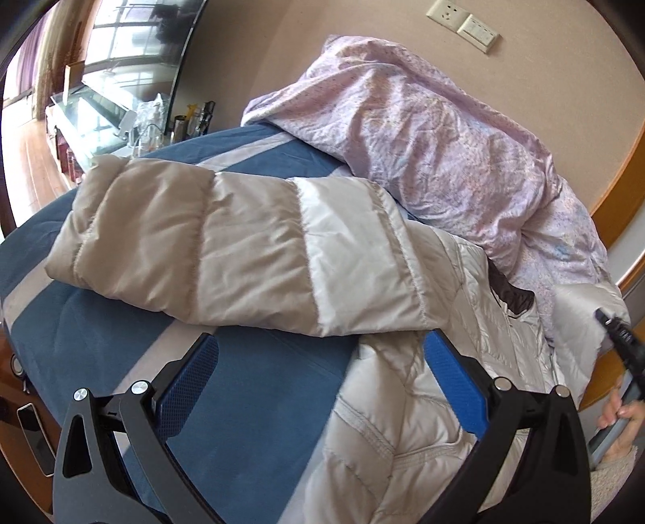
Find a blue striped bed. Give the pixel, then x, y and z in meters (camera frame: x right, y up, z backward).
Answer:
(257, 386), at (-0.044, -0.086, -0.151)

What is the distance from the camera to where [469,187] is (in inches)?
14.71

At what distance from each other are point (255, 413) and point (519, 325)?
509 millimetres

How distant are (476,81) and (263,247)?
0.614 meters

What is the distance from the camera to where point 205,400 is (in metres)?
0.129

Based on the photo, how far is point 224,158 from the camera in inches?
11.82

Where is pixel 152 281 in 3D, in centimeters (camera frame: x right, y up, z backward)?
(-11.2, -1.3, -13.6)

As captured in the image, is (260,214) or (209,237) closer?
(209,237)

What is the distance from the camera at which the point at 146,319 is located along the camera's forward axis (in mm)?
140

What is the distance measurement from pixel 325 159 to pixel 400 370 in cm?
37.5

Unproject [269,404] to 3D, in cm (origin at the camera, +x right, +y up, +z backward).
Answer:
(-3.6, -9.7, -14.7)

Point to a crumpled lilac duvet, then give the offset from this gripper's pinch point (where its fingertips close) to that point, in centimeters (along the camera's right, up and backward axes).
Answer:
(435,133), offset (20.5, 26.6, -23.9)

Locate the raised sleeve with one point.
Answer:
(581, 318)

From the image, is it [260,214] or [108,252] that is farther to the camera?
[260,214]

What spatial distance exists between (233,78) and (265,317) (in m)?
0.789

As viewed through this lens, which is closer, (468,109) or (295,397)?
(295,397)

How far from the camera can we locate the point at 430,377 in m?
0.187

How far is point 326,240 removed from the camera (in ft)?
0.729

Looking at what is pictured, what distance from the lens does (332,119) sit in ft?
1.305

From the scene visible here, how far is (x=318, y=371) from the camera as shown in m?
0.179
